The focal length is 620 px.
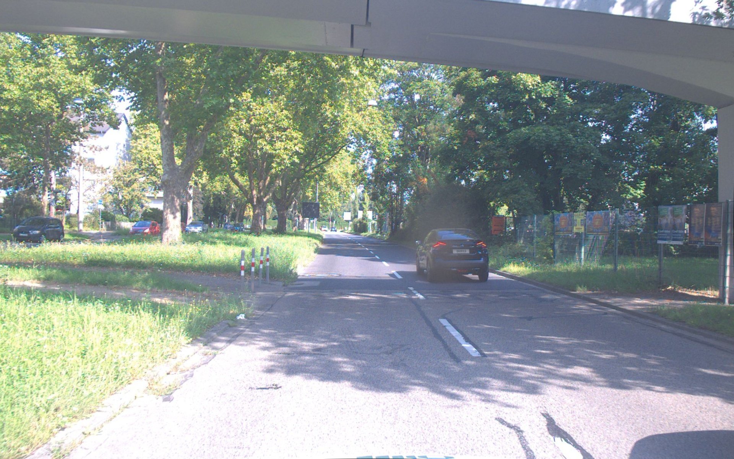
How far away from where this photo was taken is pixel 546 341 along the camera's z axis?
839 centimetres

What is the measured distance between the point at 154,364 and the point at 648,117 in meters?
25.1

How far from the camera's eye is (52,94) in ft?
127

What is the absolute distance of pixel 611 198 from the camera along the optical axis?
26.5 metres

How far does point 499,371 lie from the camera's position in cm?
665

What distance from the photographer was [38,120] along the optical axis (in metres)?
39.0

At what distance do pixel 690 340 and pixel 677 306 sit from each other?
238cm

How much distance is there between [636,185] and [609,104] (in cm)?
389

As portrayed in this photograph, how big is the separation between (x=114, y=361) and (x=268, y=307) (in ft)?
19.2

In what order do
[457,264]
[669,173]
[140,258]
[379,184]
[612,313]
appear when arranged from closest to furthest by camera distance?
1. [612,313]
2. [457,264]
3. [140,258]
4. [669,173]
5. [379,184]

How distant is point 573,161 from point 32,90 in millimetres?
32477

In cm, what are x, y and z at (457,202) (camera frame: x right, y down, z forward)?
(459, -121, 3335)

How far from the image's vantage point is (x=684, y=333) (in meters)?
9.11

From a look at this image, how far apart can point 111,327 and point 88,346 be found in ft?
3.21

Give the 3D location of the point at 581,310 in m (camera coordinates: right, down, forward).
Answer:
(3.92, 1.51, 11.58)

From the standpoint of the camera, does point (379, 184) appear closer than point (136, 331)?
No

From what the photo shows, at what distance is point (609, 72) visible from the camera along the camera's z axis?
41.1 feet

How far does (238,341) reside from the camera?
8310 millimetres

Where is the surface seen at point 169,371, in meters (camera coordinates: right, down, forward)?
(-2.10, 1.43, 6.38)

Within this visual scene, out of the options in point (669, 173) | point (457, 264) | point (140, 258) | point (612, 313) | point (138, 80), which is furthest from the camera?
point (669, 173)

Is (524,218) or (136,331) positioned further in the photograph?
(524,218)

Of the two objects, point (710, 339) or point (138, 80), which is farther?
point (138, 80)

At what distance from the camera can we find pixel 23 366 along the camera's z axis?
5.16 meters
